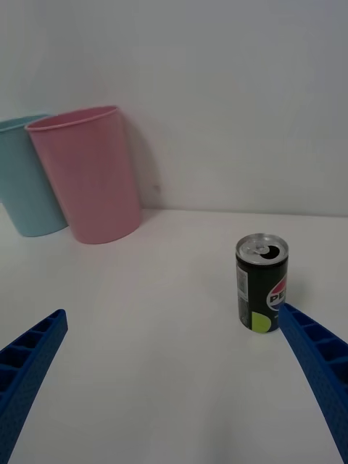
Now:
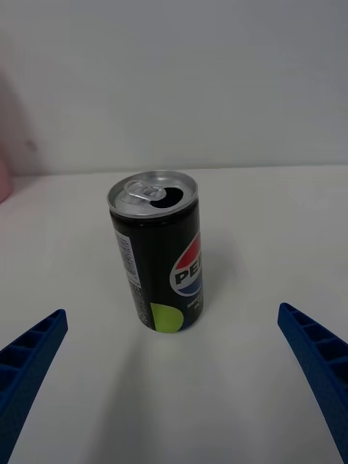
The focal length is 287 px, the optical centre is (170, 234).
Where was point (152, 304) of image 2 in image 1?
[253, 313]
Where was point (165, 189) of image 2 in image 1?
[269, 247]
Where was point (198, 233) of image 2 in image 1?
[286, 274]
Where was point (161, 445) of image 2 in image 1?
[254, 391]
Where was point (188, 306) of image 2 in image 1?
[274, 317]
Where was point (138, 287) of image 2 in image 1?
[246, 301]
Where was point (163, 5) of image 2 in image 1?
[270, 102]
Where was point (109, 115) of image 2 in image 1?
[220, 171]
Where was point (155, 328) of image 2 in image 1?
[251, 328]
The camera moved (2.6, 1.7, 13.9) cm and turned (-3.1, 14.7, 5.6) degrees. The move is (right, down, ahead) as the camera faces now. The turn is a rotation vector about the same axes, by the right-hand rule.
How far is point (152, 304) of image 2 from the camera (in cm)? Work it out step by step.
Same point in image 1: (253, 313)
Lens distortion: small
Corrected for the turn = (253, 313) rotated by (3.1, -14.7, -5.6) degrees = (183, 289)
Disparity in x = 183 - 152 = 31 px
Pixels from centre = 183 - 170 = 13 px
Depth = (focal length · move right - pixels from centre · move ahead) / disparity = (287 · 2.6 - 13 · 13.9) / 31 = (746.2 - 180.7) / 31 = 565.5 / 31 = 18.2 cm
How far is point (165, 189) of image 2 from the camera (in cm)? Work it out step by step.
Same point in image 1: (269, 247)
Lens distortion: small
Corrected for the turn = (269, 247) rotated by (3.1, -14.7, -5.6) degrees = (192, 225)
Disparity in y = 225 - 189 = 36 px
Pixels from centre = 225 - 234 = -9 px
Depth = (focal length · move down - pixels from centre · move ahead) / disparity = (287 · 1.7 - (-9) · 13.9) / 36 = (487.9 - (-125.1)) / 36 = 613 / 36 = 17.0 cm
